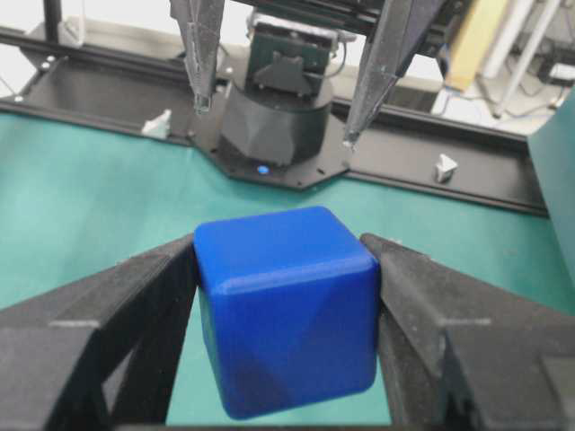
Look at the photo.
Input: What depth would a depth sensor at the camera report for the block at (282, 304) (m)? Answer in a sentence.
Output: That's 0.127 meters.
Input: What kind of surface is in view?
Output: It is a flat, teal-green tabletop.
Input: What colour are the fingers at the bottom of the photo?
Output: Dark grey or black
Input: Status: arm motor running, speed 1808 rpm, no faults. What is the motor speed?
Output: The motor speed is 1808 rpm.
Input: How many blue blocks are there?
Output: There is one blue block.
